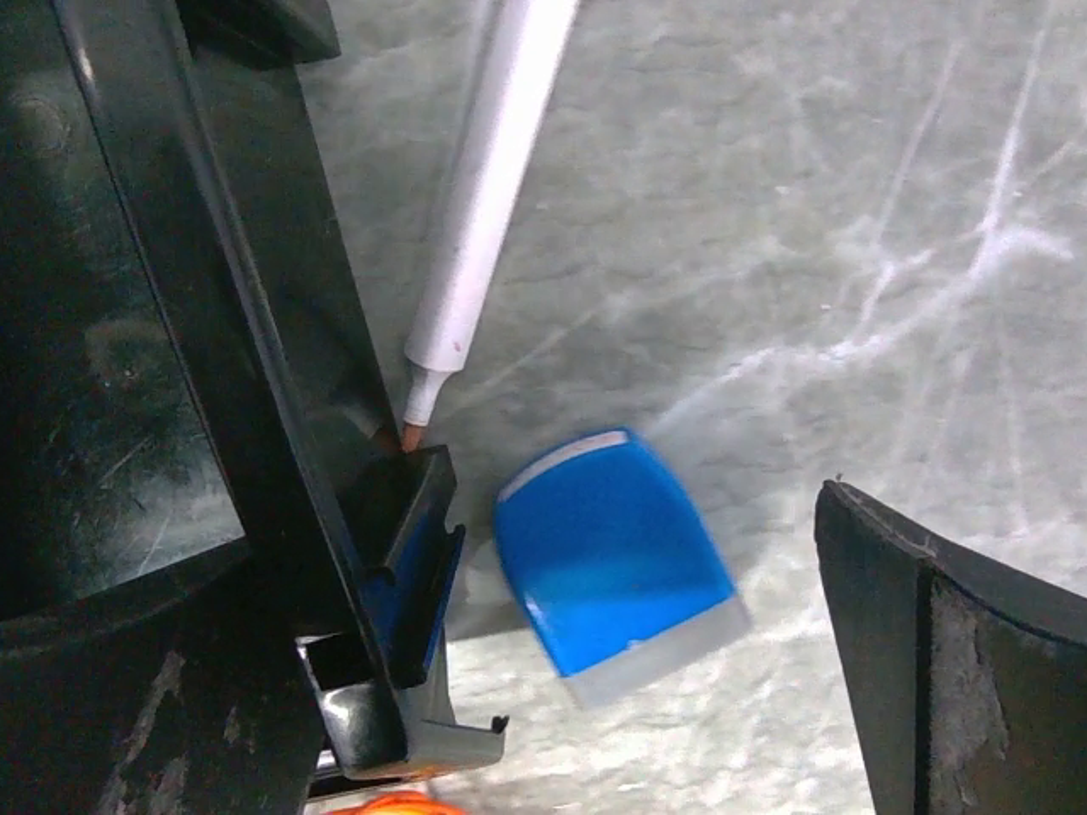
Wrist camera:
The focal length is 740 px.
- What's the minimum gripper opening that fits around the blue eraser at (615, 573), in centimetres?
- 4.1 cm or so.
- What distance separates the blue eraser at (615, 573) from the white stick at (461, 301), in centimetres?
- Estimated: 6.5 cm.
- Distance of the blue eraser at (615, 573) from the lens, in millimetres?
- 154 mm from the camera.
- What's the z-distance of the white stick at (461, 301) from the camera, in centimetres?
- The depth is 15.3 cm.
